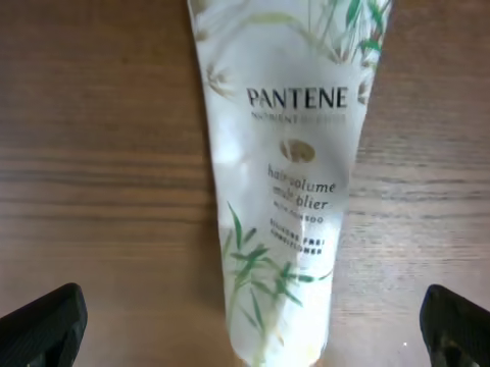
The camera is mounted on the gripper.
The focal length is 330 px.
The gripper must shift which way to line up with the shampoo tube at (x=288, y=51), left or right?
right
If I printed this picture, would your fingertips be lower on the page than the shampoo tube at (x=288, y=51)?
yes
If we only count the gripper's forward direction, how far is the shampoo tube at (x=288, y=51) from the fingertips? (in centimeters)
~3.1 centimeters
